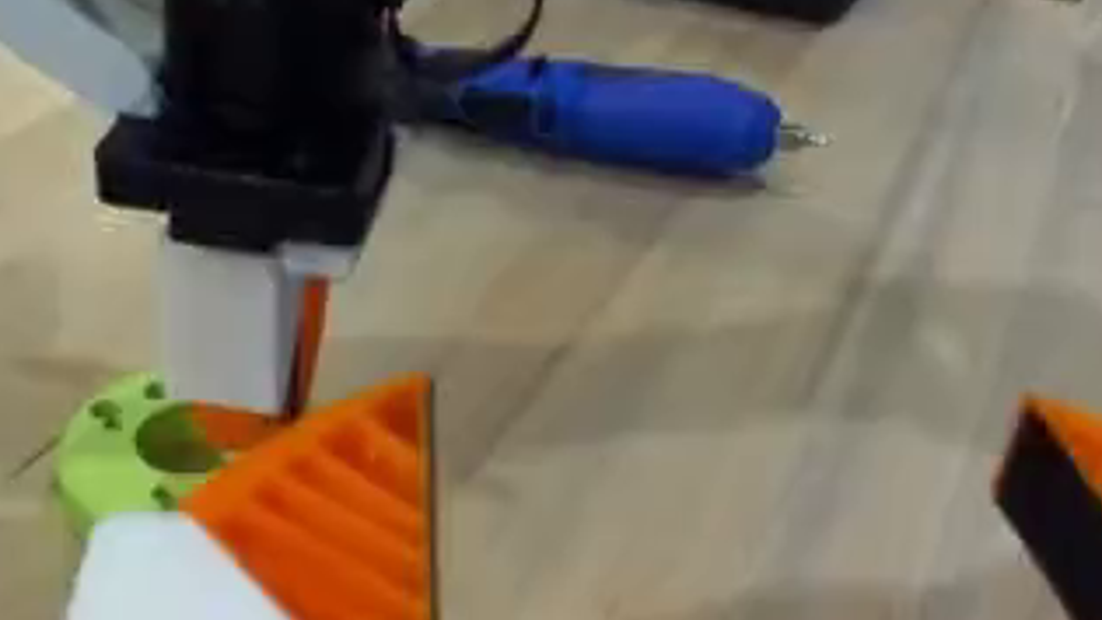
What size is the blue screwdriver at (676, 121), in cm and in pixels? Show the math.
Physical span ≈ 20.1 cm
Opposite edges: (427, 91), (823, 140)
Apparent span = √((823 - 427)² + (140 - 91)²) = 399 px
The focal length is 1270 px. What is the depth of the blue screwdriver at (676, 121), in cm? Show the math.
Distance from the camera = focal length × physical span / apparent span = 1270 × 20.1 / 399 = 64.0 cm
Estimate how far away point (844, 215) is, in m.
0.587
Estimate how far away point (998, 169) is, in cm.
62.5
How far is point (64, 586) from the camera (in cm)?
39.4
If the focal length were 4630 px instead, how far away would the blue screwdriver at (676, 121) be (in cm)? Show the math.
Distance from the camera = focal length × physical span / apparent span = 4630 × 20.1 / 399 = 233.2 cm
